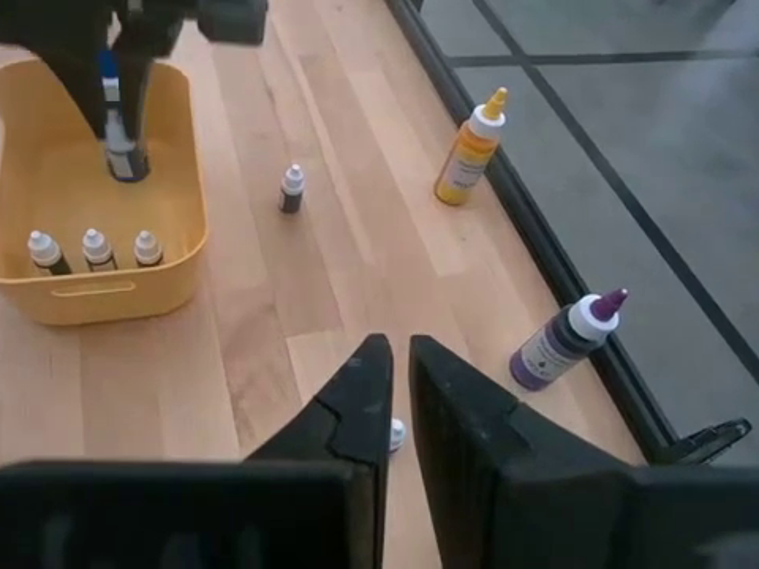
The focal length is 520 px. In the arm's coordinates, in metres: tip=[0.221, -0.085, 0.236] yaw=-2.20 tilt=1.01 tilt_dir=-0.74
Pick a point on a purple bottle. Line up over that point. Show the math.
Purple bottle: pixel (576, 331)
Where the gripper would land: (286, 558)
Error right in the image ≈ 0.172 m
Error up in the image ≈ 0.125 m
Image right, in the arm's axes = (cos(yaw), sin(yaw)) = (cos(-2.20), sin(-2.20)) = (-0.589, -0.808)
Image up, in the arm's axes = (-sin(yaw), cos(yaw)) = (0.808, -0.589)
Move = error right × image right + error up × image up = 0.172 × (-0.589, -0.808) + 0.125 × (0.808, -0.589) = (0.000, -0.213) m
Goal = tip + move = (0.221, -0.085) + (0.000, -0.213) = (0.221, -0.298) m
Distance to move = √(0.000² + (-0.213)²) = 0.213 m
Lined up already (within 0.02 m)? 0.213 ≥ 0.02, so no
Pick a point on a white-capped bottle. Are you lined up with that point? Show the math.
White-capped bottle: pixel (98, 252)
Where the gripper would land: (286, 558)
Error right in the image ≈ -0.145 m
Error up in the image ≈ 0.177 m
Image right, in the arm's axes = (cos(yaw), sin(yaw)) = (cos(-2.20), sin(-2.20)) = (-0.589, -0.808)
Image up, in the arm's axes = (-sin(yaw), cos(yaw)) = (0.808, -0.589)
Move = error right × image right + error up × image up = -0.145 × (-0.589, -0.808) + 0.177 × (0.808, -0.589) = (0.228, 0.013) m
Goal = tip + move = (0.221, -0.085) + (0.228, 0.013) = (0.449, -0.072) m
Distance to move = √(0.228² + 0.013²) = 0.228 m
Lined up (within 0.02 m)? 0.228 ≥ 0.02, so no
